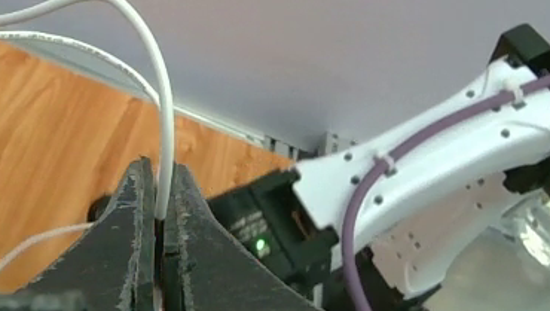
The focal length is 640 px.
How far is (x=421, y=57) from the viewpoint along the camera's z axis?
2.989 feet

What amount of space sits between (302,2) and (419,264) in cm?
39.0

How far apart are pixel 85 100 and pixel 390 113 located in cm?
44.5

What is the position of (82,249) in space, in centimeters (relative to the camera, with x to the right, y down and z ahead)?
(-2.8, 1.4, 9.1)

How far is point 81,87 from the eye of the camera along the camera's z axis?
2.840 ft

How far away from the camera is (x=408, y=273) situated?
2.145 feet

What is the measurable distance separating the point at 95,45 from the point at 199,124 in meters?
0.208

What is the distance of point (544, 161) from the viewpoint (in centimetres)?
49.4

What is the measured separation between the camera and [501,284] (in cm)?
97.3

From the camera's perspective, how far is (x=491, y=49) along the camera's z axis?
88.9 cm

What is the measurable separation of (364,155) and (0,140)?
0.506 meters

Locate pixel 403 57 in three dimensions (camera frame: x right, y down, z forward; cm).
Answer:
(17.1, -13.6, 91.3)

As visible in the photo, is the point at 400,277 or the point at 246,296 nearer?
the point at 246,296

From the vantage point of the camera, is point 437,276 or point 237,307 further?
point 437,276

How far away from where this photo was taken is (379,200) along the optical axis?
430 millimetres

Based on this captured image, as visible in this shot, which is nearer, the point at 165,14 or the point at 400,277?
the point at 400,277

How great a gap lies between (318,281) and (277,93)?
58.2 cm

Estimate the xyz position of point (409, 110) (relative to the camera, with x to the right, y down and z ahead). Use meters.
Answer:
(0.190, -0.067, 0.979)

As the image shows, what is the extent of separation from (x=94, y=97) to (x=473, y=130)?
22.42 inches

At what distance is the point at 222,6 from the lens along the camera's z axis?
881 millimetres

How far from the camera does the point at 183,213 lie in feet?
0.351

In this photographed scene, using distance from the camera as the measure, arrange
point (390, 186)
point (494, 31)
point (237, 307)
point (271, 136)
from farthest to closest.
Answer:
point (271, 136), point (494, 31), point (390, 186), point (237, 307)

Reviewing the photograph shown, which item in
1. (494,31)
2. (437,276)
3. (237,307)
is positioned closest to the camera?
(237,307)
